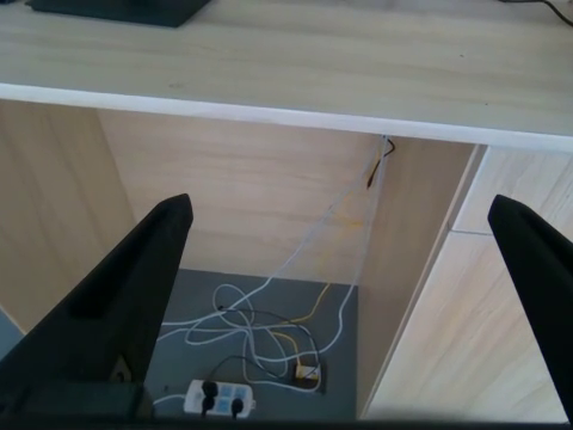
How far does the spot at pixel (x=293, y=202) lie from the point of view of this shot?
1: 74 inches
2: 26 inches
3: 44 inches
3
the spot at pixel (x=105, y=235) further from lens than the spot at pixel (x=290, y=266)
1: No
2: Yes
1
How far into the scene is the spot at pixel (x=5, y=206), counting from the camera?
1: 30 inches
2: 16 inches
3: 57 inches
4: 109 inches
1
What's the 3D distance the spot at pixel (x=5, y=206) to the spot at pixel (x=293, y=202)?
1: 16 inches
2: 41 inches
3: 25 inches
3
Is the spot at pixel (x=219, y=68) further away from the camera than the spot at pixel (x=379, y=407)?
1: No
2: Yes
1
